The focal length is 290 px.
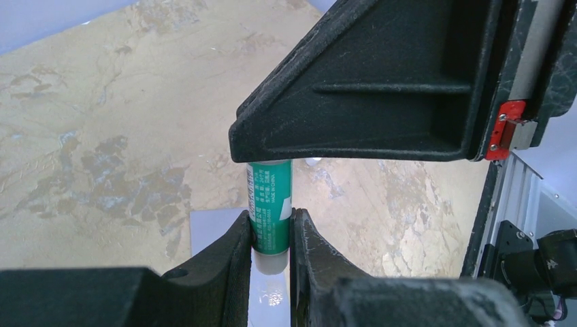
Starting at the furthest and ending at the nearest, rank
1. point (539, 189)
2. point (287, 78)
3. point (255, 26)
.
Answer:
point (539, 189)
point (255, 26)
point (287, 78)

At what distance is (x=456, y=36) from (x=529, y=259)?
20.92 inches

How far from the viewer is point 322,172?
468 millimetres

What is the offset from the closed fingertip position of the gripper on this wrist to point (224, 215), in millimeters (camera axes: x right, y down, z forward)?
(-81, 40, 234)

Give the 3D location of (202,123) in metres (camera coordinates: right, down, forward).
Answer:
(-0.133, -0.062, 0.430)

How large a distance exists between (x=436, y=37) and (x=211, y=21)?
52.2cm

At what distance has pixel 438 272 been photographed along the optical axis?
463 mm

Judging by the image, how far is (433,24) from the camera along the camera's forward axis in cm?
9.2

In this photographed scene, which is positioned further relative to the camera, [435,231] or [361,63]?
[435,231]

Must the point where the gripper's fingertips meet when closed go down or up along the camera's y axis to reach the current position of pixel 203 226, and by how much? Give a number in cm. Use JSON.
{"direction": "down", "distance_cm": 5.1}

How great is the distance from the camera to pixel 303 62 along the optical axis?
3.63 inches

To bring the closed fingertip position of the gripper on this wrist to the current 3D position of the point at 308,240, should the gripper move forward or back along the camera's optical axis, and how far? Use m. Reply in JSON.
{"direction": "back", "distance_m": 0.047}

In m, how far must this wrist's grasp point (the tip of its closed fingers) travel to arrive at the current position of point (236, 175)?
0.275

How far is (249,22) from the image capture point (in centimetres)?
55.9

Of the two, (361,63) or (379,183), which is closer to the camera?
(361,63)

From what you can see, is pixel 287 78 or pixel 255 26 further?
pixel 255 26

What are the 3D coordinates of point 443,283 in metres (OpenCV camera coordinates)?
(0.017, 0.014, 0.033)

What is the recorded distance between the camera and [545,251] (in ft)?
1.450

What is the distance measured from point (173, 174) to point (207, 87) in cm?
15.7

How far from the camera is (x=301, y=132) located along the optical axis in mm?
105

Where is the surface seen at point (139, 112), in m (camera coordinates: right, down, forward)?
(-0.213, -0.074, 0.402)

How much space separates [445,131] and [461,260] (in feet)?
1.583

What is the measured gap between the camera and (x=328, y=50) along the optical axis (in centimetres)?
9.2

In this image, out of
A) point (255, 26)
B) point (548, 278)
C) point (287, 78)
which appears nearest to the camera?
point (287, 78)

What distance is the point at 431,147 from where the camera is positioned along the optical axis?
10.2cm

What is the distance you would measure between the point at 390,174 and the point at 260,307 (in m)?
0.312

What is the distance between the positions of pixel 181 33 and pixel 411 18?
0.489 metres
